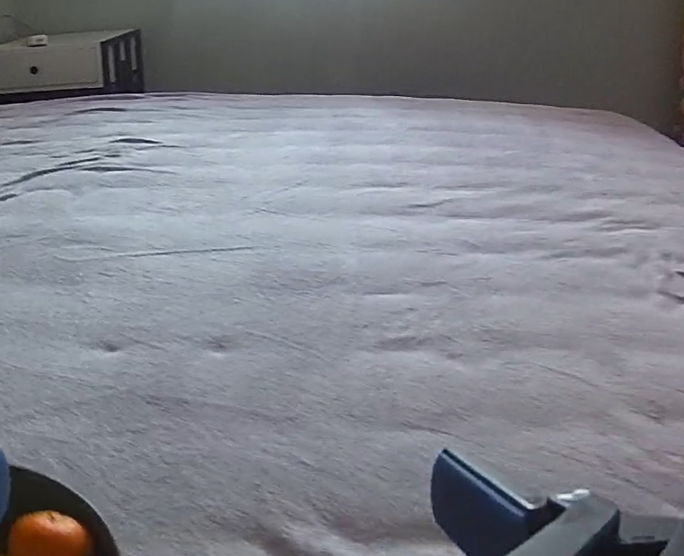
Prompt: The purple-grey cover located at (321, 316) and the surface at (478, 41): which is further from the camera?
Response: surface at (478, 41)

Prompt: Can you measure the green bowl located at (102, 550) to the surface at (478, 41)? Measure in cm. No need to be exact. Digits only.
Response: 225

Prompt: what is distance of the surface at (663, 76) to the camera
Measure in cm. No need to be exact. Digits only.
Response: 230

